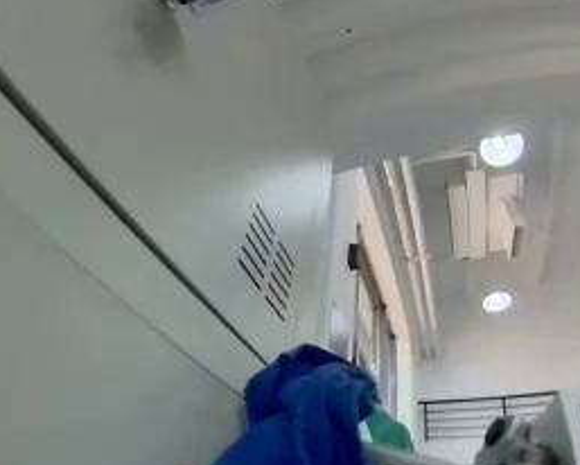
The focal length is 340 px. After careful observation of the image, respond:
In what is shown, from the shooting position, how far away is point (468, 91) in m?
1.24

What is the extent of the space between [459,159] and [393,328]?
9.592 feet

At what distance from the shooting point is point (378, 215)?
4489 mm

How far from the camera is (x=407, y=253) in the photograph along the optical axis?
4.94 meters

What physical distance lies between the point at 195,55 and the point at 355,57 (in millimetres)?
1444

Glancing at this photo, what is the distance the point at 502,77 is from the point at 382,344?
4.42 m

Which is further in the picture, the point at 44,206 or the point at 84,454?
the point at 44,206

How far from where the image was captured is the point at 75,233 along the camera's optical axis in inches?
4.42

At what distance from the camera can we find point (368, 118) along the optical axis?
1405 millimetres

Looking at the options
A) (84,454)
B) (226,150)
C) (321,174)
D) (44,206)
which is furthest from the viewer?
(321,174)

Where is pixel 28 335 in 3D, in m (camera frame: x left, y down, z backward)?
(0.079, 0.025, -0.084)

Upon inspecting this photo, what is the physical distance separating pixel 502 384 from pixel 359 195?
402.4cm

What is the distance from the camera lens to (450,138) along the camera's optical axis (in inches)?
53.85

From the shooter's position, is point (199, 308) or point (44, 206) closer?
point (44, 206)

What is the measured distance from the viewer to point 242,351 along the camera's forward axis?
0.18 m

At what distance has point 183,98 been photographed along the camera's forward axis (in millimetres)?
197

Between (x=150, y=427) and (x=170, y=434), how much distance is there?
0.01 m

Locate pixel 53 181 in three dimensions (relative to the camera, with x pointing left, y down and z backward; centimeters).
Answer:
(8.1, -2.2, -11.0)

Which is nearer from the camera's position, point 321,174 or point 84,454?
point 84,454

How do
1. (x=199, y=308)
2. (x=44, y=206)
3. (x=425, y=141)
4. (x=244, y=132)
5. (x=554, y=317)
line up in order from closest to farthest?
1. (x=44, y=206)
2. (x=199, y=308)
3. (x=244, y=132)
4. (x=425, y=141)
5. (x=554, y=317)

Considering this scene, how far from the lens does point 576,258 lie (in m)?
4.61

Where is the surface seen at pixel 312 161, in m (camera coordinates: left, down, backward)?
(-0.025, -0.082, -0.406)

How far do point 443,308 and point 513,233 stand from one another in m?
2.30
